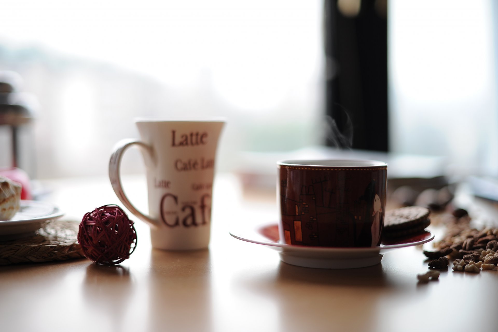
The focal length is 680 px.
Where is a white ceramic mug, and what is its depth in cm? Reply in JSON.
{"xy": [174, 179], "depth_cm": 56.8}
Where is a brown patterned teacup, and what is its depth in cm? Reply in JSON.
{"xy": [331, 202], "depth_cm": 50.0}
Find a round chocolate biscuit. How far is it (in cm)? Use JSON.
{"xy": [405, 218], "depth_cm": 55.9}
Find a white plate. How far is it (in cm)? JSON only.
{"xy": [325, 252], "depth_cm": 48.5}
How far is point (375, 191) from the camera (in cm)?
50.6
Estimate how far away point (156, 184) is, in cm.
57.2
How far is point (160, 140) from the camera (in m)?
0.56
